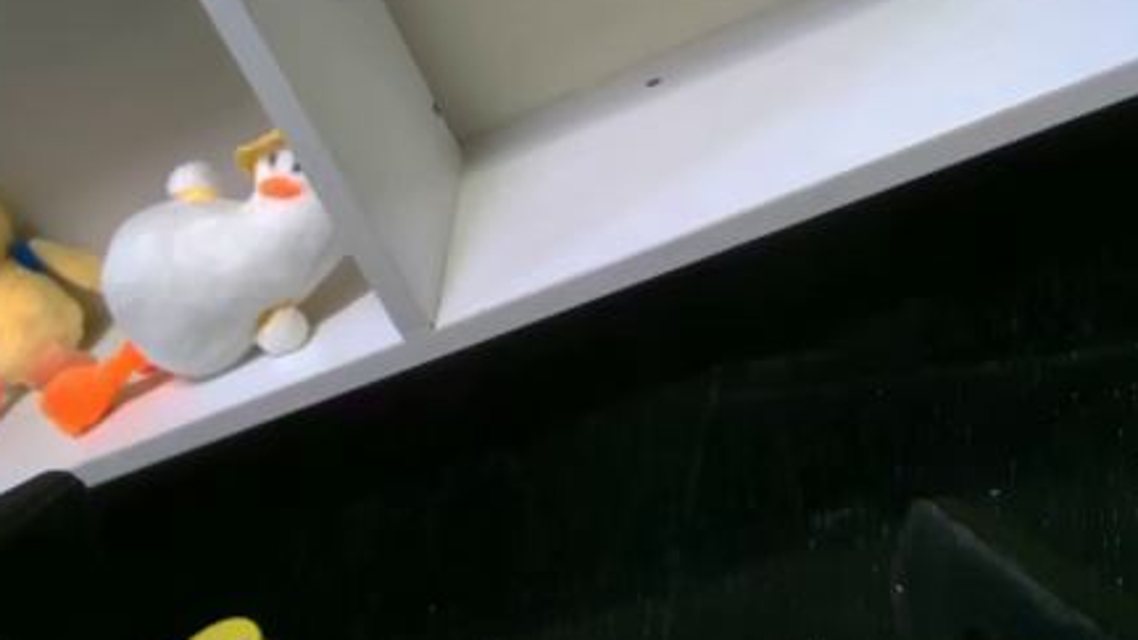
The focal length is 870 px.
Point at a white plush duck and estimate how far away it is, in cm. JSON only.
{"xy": [214, 264], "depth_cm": 34.6}
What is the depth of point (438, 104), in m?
0.489
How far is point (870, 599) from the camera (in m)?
0.258
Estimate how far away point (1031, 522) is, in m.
0.257
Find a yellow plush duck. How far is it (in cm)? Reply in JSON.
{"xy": [3, 314], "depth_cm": 44.3}
